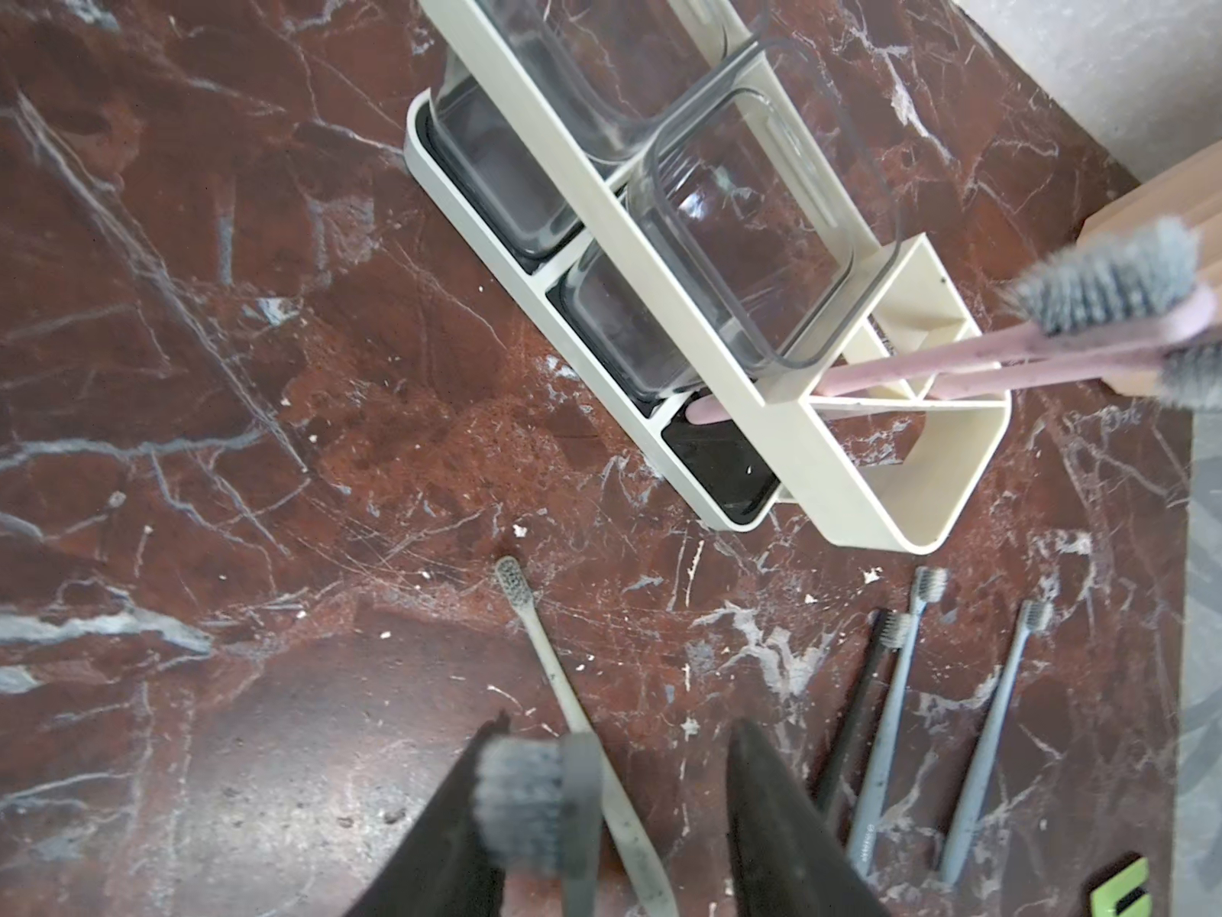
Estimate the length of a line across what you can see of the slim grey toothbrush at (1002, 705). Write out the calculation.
Real size ≈ 18.4 cm
Endpoints: (942, 879), (1040, 600)
Apparent size = sqrt((1040 - 942)^2 + (879 - 600)^2) = 296 px
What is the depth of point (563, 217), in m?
0.22
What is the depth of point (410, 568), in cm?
20.8
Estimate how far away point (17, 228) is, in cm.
16.6
